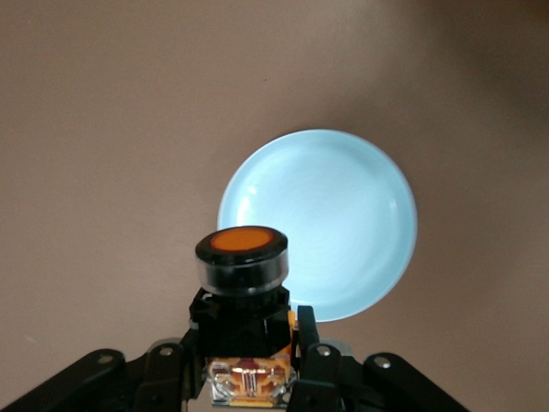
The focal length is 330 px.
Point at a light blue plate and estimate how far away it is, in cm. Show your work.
Pixel: (322, 186)
Endpoints: (262, 148), (392, 287)
Apparent size = √((392 - 262)² + (287 - 148)²) = 190 px
Real size ≈ 18.3 cm
Depth = focal length × real size / apparent size = 330 × 18.3 / 190 = 31.8 cm
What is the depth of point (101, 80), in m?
0.31
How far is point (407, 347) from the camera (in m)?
0.35
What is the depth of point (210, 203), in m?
0.33
